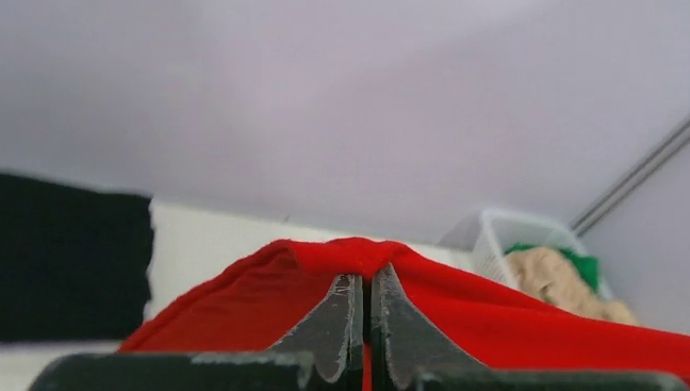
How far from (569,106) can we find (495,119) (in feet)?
0.414

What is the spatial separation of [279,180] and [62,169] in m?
0.314

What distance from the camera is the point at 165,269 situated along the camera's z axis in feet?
2.173

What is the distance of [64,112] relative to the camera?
24.69 inches

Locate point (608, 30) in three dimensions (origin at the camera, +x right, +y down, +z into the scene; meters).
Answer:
(0.381, -0.239, 0.649)

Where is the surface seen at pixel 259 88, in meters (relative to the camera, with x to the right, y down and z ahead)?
(-0.116, -0.145, 0.641)

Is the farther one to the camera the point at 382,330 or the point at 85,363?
the point at 382,330

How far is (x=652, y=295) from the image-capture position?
823 millimetres

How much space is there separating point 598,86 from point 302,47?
0.478m

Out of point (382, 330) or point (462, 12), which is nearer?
point (382, 330)

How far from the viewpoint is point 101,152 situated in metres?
0.681

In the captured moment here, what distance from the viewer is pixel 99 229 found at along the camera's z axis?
60.6 cm

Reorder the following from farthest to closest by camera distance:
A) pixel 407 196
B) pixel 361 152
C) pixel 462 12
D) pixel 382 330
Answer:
pixel 407 196 → pixel 361 152 → pixel 462 12 → pixel 382 330

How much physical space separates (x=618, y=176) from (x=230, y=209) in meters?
0.754

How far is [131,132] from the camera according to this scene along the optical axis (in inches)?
26.06

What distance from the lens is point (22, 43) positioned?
21.91 inches

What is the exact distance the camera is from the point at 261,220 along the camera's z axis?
0.801 m

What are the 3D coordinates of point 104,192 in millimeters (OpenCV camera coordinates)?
(-330, -4, 652)

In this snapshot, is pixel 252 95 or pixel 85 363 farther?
pixel 252 95

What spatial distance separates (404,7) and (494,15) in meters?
0.126

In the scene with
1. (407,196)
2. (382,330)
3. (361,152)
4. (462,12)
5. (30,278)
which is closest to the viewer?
(382,330)

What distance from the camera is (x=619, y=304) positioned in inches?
33.52

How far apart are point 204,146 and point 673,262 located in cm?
84.0
